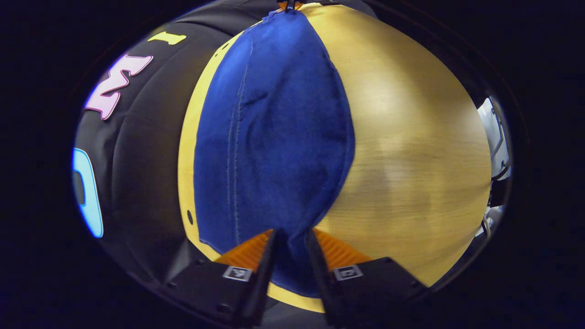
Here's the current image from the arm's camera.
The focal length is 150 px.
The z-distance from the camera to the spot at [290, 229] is 15.6 centimeters.
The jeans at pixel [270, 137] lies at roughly 18.3 centimeters from the camera.
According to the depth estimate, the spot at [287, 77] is 17.2 centimeters from the camera.
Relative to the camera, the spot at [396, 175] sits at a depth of 10.7 centimeters.
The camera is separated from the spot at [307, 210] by 14.9 centimeters.
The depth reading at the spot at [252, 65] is 22.1 centimeters.
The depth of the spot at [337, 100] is 13.7 centimeters.
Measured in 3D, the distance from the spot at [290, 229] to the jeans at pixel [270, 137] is 13.1 centimeters.
